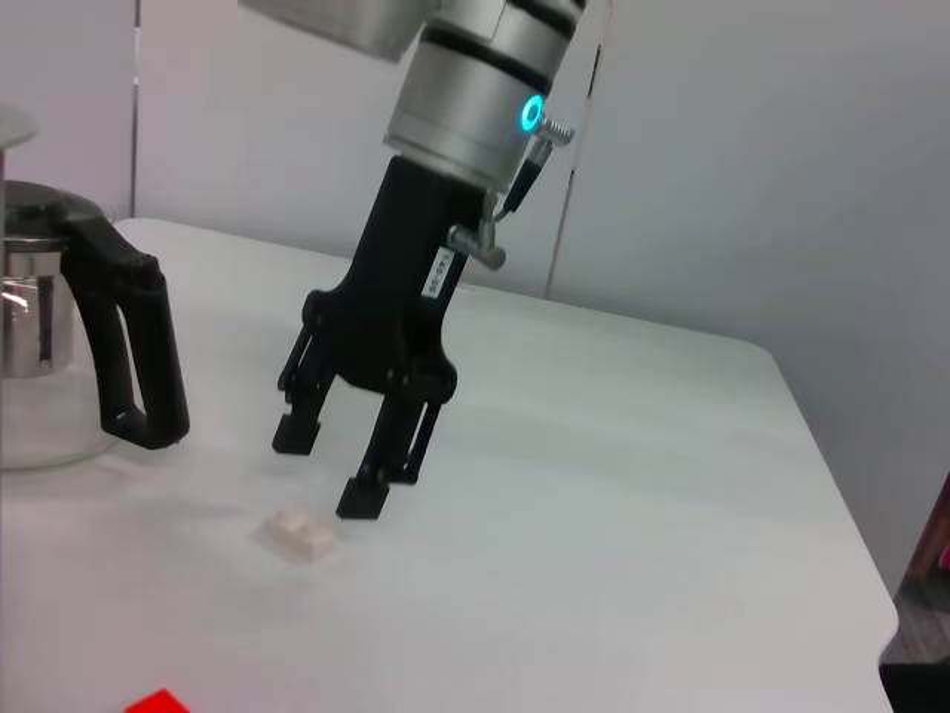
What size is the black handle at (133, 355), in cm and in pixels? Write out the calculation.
Physical size ~ 11.0 cm
Edge pixels: (98, 218), (158, 448)
Size in the image = sqrt((158 - 98)**2 + (448 - 218)**2) = 238 px
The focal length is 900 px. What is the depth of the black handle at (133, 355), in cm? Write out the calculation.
Depth = focal length * physical size / size in the image = 900 * 11.0 / 238 = 41.6 cm
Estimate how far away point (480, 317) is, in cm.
74.0
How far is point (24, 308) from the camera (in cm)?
41.7
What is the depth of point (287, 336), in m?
0.64
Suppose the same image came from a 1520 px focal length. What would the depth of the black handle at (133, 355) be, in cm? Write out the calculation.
Depth = focal length * physical size / size in the image = 1520 * 11.0 / 238 = 70.3 cm
